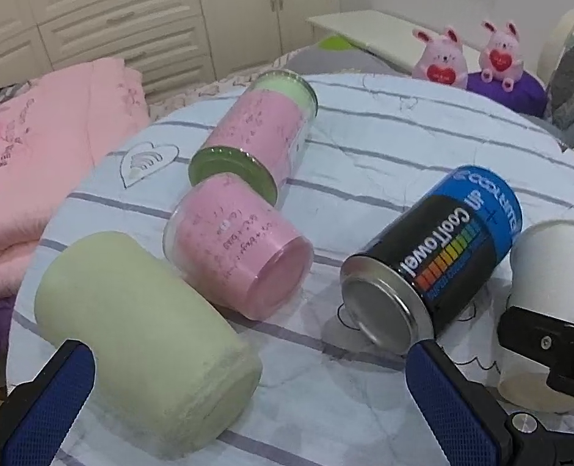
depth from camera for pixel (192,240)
199 mm

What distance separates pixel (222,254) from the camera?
192 mm

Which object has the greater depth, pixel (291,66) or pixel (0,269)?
pixel (291,66)

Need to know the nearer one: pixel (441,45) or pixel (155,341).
pixel (155,341)

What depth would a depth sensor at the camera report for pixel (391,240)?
176 mm

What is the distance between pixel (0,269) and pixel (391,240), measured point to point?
745 mm

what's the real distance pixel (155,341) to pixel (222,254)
64 mm

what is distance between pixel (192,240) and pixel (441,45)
643 mm

